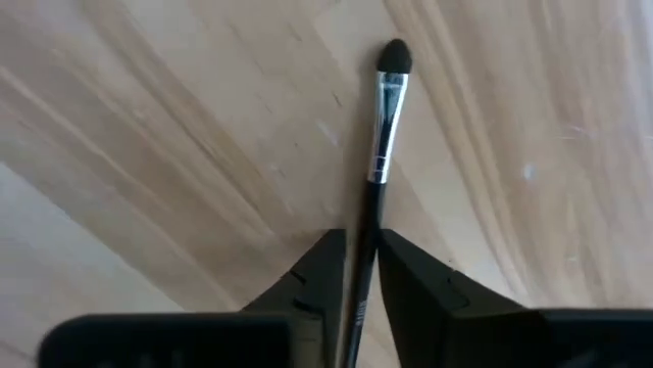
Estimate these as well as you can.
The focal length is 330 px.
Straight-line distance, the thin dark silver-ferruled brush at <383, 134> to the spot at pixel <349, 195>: eighteen millimetres.
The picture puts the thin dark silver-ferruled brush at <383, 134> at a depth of eighty millimetres.
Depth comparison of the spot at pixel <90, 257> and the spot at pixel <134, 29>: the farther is the spot at pixel <90, 257>.
